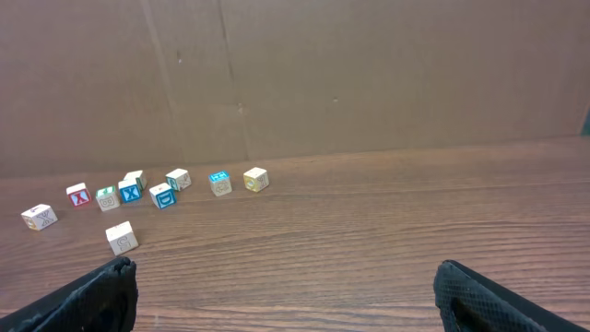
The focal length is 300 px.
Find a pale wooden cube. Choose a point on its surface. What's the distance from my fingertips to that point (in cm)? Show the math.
Where the fingertips would meet: at (291, 274), depth: about 9.5 cm
Pale wooden cube: at (122, 239), depth: about 40.1 cm
Ahead = object depth - fingertip depth = 40.1 - 9.5 = 30.6 cm
Right of the fingertips: about -23.0 cm
Down from the fingertips: about 6.6 cm
Distance = sqrt(ahead^2 + right^2 + down^2) = sqrt(30.6^2 + (-23.0)^2 + 6.6^2) = 38.8 cm
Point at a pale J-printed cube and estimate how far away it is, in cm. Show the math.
Position in the image: (40, 217)
Opposite edges: (34, 207), (44, 227)
Apparent span = sqrt((44 - 34)^2 + (227 - 207)^2) = 22 px
Actual span: about 3.7 cm
Distance = focal length * actual span / apparent span = 300 * 3.7 / 22 = 50.5 cm
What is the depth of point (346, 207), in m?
0.45
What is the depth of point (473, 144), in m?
0.60
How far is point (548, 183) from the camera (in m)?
0.44
